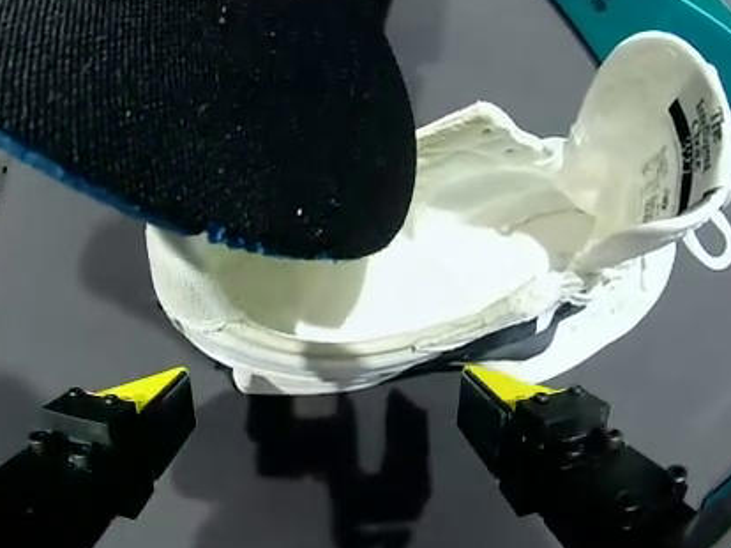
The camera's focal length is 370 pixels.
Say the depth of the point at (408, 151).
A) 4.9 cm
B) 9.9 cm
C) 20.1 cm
B) 9.9 cm
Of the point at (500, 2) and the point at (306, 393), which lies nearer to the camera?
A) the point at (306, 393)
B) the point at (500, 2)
A) the point at (306, 393)
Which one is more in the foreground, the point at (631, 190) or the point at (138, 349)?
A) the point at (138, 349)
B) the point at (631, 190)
B) the point at (631, 190)
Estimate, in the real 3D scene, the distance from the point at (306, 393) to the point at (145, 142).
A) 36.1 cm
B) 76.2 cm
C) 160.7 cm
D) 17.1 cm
D) 17.1 cm
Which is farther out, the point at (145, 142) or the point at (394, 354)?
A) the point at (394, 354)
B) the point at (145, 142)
A) the point at (394, 354)
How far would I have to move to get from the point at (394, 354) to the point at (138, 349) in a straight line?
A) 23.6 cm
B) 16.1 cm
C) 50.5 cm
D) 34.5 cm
B) 16.1 cm
